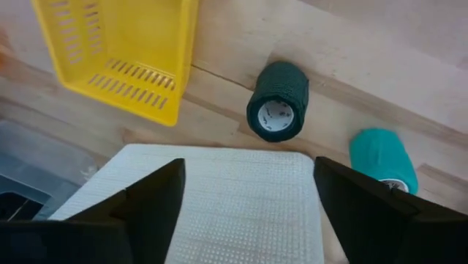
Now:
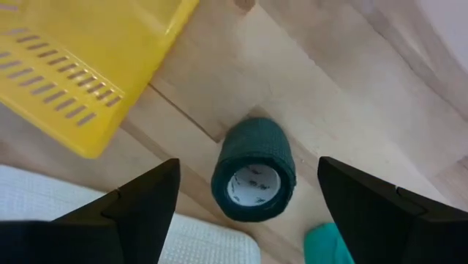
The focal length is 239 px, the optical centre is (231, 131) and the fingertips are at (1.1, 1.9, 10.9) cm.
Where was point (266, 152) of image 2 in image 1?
[272, 91]
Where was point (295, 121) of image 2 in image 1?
[308, 55]
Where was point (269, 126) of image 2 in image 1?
[280, 68]
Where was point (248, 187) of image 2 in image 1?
[278, 117]
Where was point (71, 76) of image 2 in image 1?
[146, 78]
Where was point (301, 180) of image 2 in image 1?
[329, 101]
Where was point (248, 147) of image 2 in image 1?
[262, 90]
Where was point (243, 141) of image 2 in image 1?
[261, 86]
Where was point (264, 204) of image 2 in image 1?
[287, 127]
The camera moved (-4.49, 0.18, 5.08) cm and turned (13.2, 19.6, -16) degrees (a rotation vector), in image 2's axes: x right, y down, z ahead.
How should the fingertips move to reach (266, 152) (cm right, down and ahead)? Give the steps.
Same point in image 1: (272, 91)
Lens distortion: small
Without the rotation = (272, 91) rotated by (-13.2, -19.6, 16) degrees = (192, 148)
Parallax in x = 192 - 266 = -74 px
Pixels from centre = 192 - 231 = -39 px
Depth = (focal length * move right - pixels from centre * move ahead) / parallax = (239 * (-4.49) - (-39) * 5.08) / (-74) = (-1073.11 - (-198.12)) / (-74) = -874.99 / (-74) = 11.8 cm
Right of the camera = (x - centre x) * depth / focal length = (266 - 231) * 11.8 / 239 = 1.7 cm
Down from the camera = (y - centre y) * depth / focal length = (152 - 131) * 11.8 / 239 = 1.0 cm
From the fingertips = (right, down, depth) - fingertips = (1.7, 1.0, 11.8) - (1.1, 1.9, 10.9) = (0.6, -0.9, 0.9) cm
Between the fingers? maybe
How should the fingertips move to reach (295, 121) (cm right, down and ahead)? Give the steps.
Same point in image 1: (308, 55)
Lens distortion: small
Without the rotation = (308, 55) rotated by (-13.2, -19.6, 16) degrees = (232, 126)
Parallax in x = 232 - 295 = -63 px
Pixels from centre = 232 - 231 = 1 px
Depth = (focal length * move right - pixels from centre * move ahead) / parallax = (239 * (-4.49) - 1 * 5.08) / (-63) = (-1073.11 - 5.08) / (-63) = -1078.19 / (-63) = 17.1 cm
Right of the camera = (x - centre x) * depth / focal length = (295 - 231) * 17.1 / 239 = 4.6 cm
Down from the camera = (y - centre y) * depth / focal length = (121 - 131) * 17.1 / 239 = -0.7 cm
From the fingertips = (right, down, depth) - fingertips = (4.6, -0.7, 17.1) - (1.1, 1.9, 10.9) = (3.5, -2.6, 6.2) cm
Between the fingers? no
